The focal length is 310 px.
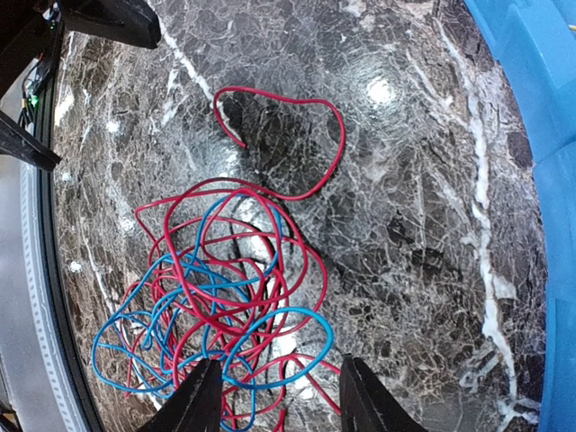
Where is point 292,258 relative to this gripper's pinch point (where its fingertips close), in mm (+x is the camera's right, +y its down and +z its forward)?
(6, -32, 52)

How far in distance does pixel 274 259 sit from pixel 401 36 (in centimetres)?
12.5

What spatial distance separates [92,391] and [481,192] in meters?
0.35

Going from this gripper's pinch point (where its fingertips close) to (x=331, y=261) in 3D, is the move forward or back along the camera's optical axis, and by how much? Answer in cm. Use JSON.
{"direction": "forward", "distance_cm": 4.3}

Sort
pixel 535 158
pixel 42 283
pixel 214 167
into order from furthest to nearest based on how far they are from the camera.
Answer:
pixel 42 283 → pixel 214 167 → pixel 535 158

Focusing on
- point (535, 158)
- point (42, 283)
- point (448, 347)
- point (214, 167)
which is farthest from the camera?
point (42, 283)

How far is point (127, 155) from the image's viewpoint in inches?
8.32

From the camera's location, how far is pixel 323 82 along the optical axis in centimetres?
14.3

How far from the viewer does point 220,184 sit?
0.17 m

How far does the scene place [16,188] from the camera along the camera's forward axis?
1.145 ft

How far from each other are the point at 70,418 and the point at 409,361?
385mm

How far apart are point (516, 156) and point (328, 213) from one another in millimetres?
89

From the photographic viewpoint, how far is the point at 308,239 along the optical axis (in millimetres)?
143

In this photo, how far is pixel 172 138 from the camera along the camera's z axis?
0.19m

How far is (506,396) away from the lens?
95 mm

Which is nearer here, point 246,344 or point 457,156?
point 457,156

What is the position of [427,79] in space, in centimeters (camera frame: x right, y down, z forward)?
(6.7, -6.2, 12.0)

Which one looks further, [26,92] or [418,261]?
[26,92]

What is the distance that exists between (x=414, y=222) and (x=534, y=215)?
5.4 cm

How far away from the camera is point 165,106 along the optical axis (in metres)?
0.20

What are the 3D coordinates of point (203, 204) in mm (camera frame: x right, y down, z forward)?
(-43, -7, 172)

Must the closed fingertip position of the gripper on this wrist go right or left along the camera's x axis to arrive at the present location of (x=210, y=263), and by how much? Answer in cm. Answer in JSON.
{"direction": "left", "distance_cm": 3.8}

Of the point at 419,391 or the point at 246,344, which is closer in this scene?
the point at 419,391

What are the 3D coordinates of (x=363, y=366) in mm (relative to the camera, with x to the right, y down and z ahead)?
(25, 45, 83)

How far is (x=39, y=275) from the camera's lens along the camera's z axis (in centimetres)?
28.6

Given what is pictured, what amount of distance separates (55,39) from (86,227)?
0.34 m

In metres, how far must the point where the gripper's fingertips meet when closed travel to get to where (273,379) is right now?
0.06
